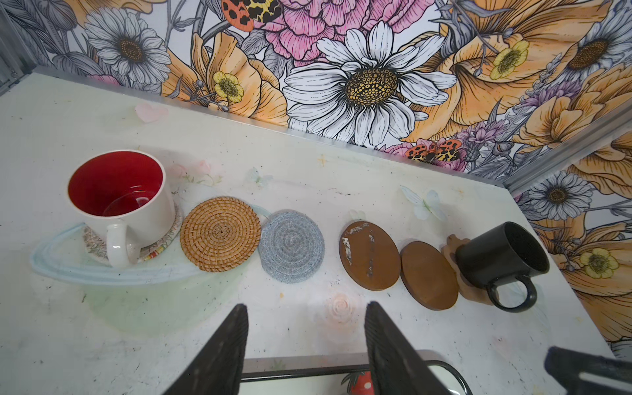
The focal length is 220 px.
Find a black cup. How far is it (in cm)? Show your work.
Pixel: (502, 254)
Opposite edges: (485, 290), (529, 233)
Size in pixels = √((529 − 485)² + (290 − 233)²) = 72 px
True size ≈ 11.8 cm
Depth = focal length × true size / size in pixels = 220 × 11.8 / 72 = 36.1 cm
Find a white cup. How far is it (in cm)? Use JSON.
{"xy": [119, 202], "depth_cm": 29.0}
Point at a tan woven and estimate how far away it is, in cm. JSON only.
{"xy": [220, 234], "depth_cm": 31.8}
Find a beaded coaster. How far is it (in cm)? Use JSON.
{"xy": [171, 232], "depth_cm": 29.9}
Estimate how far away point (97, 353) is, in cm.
22.1
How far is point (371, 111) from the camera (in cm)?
50.0
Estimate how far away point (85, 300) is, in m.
0.24
